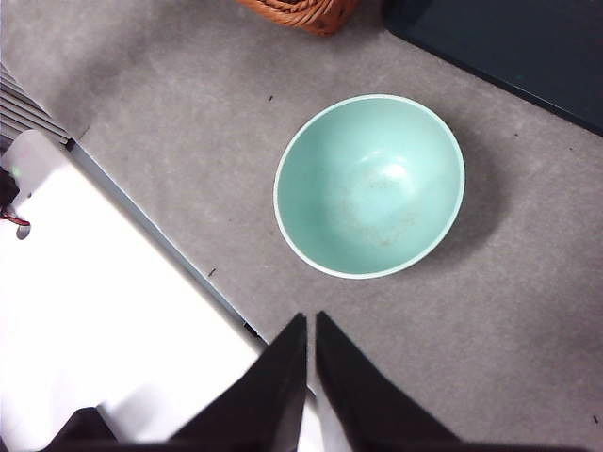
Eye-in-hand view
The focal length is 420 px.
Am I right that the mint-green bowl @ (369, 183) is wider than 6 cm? yes
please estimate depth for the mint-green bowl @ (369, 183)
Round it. ~12 in
